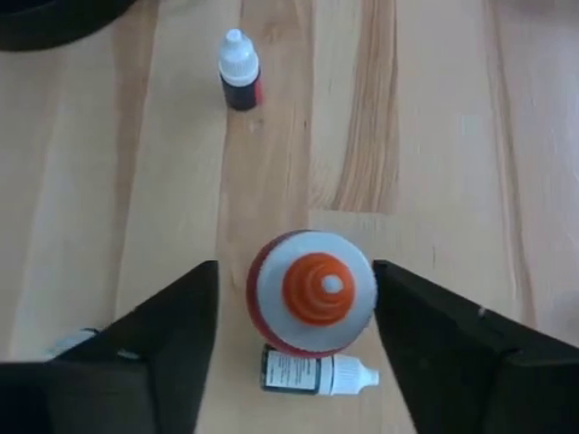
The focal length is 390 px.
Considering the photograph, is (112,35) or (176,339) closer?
(176,339)

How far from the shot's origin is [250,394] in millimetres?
171

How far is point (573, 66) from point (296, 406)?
0.727 feet

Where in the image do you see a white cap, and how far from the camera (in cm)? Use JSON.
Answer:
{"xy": [239, 72], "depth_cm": 17.2}

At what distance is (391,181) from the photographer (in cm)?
19.5

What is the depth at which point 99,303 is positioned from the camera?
0.176m

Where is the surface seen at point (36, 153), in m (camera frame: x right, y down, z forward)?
(-0.129, -0.032, 0.191)

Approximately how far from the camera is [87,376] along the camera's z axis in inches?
1.42

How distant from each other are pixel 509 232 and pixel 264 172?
0.120m

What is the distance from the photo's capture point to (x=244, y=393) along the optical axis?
171 millimetres

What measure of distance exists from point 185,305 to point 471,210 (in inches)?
6.32

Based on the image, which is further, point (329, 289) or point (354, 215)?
point (354, 215)

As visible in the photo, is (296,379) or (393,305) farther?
(296,379)

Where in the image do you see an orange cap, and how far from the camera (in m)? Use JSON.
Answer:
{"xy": [313, 295], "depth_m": 0.081}

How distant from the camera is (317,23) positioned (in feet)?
0.702

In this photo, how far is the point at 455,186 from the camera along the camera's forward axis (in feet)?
0.642

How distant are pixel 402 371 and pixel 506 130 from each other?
16.0cm

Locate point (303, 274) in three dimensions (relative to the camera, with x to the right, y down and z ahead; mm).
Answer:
(3, 12, 82)

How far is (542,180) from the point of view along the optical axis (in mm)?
198
